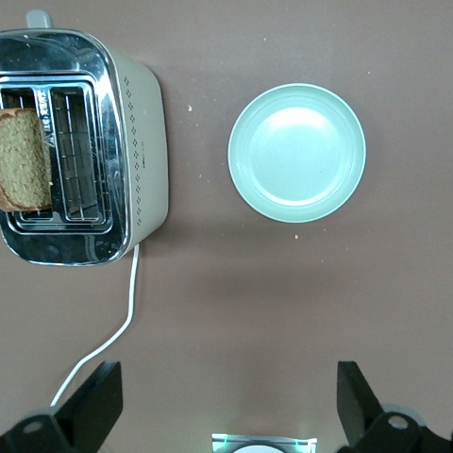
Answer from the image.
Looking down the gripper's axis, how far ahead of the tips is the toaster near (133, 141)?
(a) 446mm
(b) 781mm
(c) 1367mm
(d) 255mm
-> (d) 255mm
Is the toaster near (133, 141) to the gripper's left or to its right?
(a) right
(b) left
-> (b) left
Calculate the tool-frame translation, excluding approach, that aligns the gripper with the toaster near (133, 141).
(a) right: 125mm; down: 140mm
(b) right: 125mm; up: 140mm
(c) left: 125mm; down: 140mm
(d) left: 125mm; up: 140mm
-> (d) left: 125mm; up: 140mm
